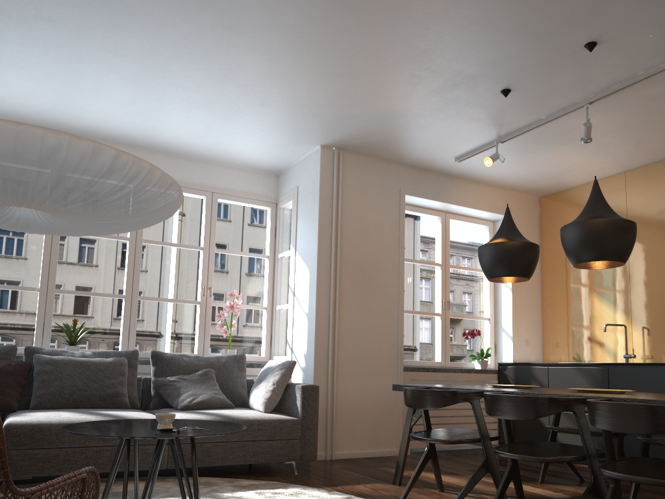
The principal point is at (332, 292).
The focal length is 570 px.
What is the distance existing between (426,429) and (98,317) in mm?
56524

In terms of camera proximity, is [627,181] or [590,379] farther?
[627,181]

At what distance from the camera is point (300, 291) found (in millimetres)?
5344

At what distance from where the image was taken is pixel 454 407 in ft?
18.6

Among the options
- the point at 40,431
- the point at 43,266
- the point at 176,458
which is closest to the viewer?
the point at 176,458

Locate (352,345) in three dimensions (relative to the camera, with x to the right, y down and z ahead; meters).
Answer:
(0.18, 0.48, 5.18)

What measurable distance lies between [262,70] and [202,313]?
2448 mm

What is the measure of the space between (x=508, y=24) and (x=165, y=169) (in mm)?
3403

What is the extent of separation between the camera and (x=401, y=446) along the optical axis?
12.9ft

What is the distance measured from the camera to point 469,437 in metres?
3.32

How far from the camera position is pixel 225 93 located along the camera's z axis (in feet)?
14.1

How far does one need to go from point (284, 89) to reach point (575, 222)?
2248 mm

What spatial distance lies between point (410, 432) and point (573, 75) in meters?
2.67

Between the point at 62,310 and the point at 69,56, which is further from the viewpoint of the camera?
the point at 62,310

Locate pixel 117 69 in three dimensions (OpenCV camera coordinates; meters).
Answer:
(-1.49, -1.55, 3.98)

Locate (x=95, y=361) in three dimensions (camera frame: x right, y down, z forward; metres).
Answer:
(-1.78, 0.52, 4.31)

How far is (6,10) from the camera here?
3350 millimetres

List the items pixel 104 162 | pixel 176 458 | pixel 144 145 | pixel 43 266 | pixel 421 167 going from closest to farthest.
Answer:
pixel 104 162 → pixel 176 458 → pixel 43 266 → pixel 144 145 → pixel 421 167

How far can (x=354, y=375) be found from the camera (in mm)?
5158

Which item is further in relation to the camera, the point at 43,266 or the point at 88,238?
the point at 88,238

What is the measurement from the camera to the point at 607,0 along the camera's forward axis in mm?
3112

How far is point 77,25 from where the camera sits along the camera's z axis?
11.4 feet

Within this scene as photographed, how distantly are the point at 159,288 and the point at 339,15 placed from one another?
2201 inches
